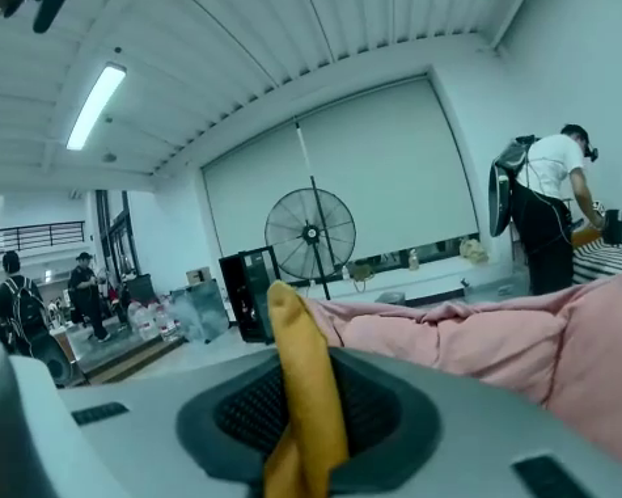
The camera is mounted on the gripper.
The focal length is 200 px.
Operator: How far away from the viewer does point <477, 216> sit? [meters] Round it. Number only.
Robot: 1.79
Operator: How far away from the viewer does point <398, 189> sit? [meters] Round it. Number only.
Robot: 2.04
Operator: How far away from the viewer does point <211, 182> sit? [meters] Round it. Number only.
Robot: 2.81
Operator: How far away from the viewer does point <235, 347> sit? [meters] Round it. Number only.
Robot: 2.09
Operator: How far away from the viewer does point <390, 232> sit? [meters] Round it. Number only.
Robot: 2.15
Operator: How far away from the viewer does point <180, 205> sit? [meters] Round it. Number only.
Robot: 2.82
